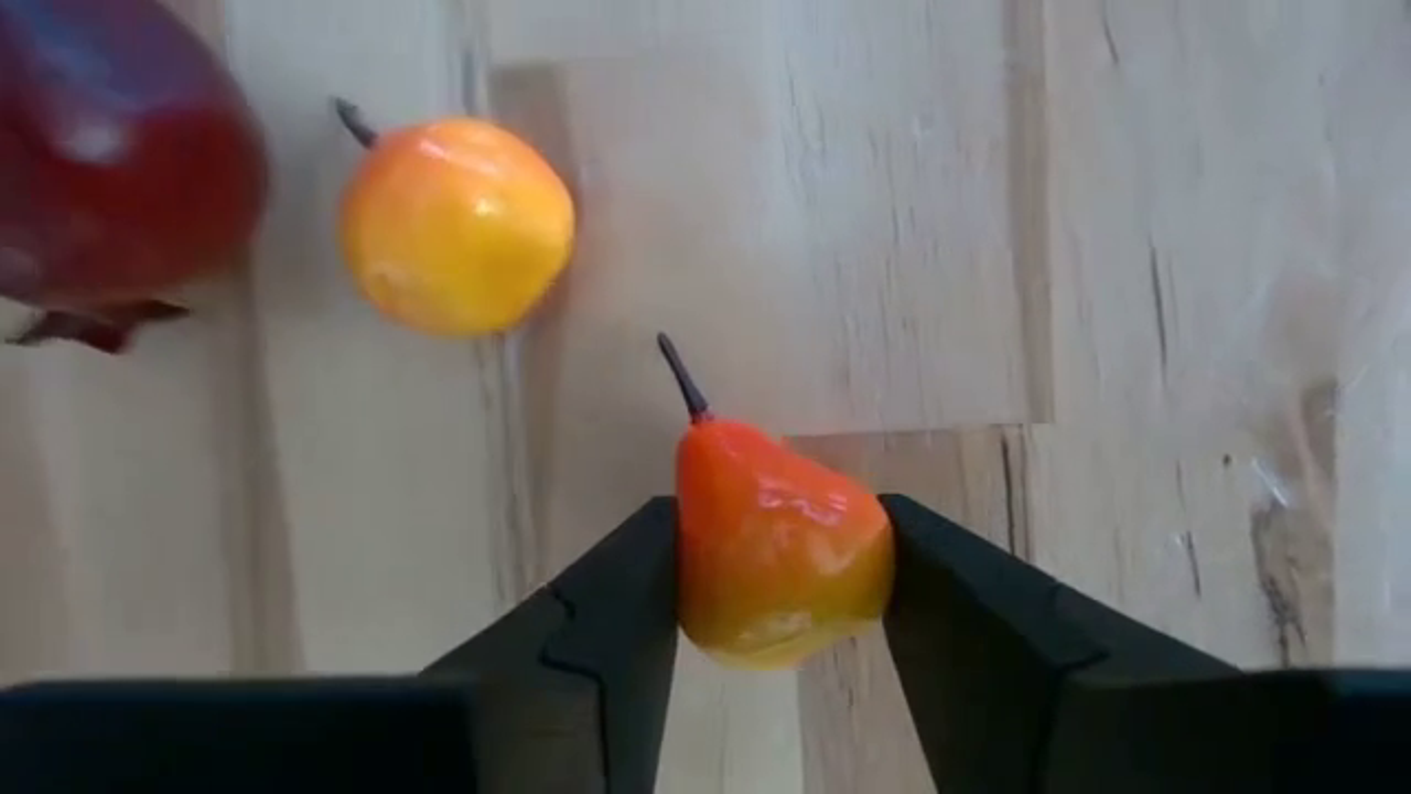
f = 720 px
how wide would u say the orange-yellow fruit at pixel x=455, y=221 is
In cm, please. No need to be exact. 3 cm
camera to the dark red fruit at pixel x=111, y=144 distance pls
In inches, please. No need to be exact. 3 in
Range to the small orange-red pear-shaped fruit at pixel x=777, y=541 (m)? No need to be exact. 0.09 m
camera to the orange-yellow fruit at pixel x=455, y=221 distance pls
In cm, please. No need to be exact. 9 cm
